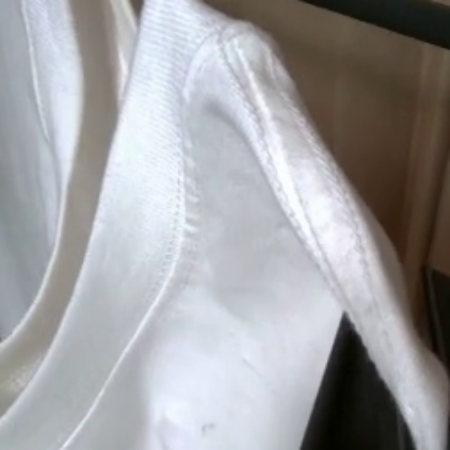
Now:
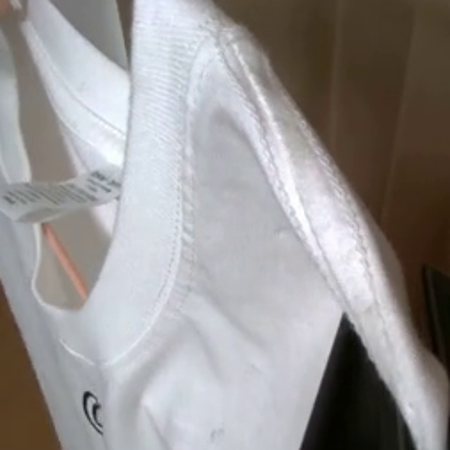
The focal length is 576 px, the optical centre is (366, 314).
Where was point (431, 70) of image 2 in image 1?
[356, 125]
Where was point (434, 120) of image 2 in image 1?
[364, 171]
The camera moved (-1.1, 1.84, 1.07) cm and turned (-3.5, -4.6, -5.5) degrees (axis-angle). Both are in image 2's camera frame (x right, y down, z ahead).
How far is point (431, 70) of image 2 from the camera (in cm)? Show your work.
Same point in image 1: (356, 125)
Lens distortion: small
Without the rotation = (356, 125) rotated by (3.5, 4.6, 5.5) degrees = (423, 87)
Disparity in y = 87 - 70 = 17 px
Pixels from centre = 87 - 314 = -227 px
Depth = (focal length × move down - pixels from centre × move ahead) / disparity = (576 × 1.84 - (-227) × 1.07) / 17 = (1059.84 - (-242.89)) / 17 = 1302.73 / 17 = 76.6 cm
